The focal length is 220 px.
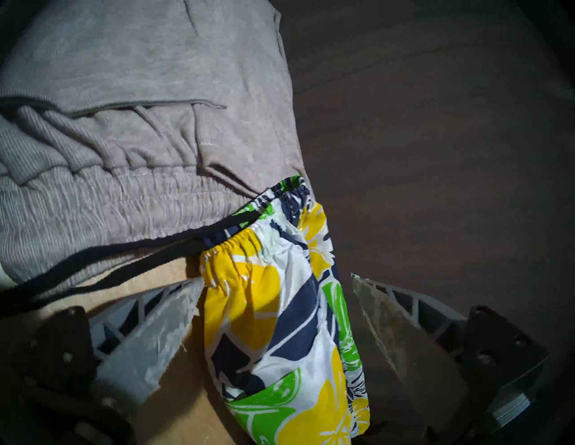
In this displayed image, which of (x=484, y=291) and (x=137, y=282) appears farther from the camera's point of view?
(x=484, y=291)

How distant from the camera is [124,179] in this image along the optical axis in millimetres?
100

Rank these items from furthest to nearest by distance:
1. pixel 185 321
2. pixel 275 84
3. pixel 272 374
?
pixel 275 84
pixel 272 374
pixel 185 321

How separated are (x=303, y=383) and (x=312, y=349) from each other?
23 mm

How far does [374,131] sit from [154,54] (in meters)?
0.84

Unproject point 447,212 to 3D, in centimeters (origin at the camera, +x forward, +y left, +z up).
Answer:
(71.5, -58.7, 2.8)

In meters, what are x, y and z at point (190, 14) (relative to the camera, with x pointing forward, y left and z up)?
(0.154, 0.080, 0.180)

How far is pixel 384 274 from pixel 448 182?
410 millimetres

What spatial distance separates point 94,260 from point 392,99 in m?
0.96

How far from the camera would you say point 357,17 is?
0.76 metres

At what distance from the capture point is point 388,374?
83.8 centimetres

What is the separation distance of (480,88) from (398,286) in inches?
32.02

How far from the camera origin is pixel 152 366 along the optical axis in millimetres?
69

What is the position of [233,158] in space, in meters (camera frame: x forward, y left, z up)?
(0.171, 0.039, 0.050)

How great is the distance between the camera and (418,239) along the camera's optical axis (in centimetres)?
76.3

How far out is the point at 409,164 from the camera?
2.489 feet

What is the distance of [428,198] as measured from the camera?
739mm

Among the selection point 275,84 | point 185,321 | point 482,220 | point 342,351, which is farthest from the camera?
point 482,220

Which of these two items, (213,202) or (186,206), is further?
(213,202)

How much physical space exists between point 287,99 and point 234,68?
14.4cm

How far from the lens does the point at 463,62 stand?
0.64 m

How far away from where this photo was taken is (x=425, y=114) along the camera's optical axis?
71.9cm

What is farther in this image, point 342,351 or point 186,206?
point 342,351
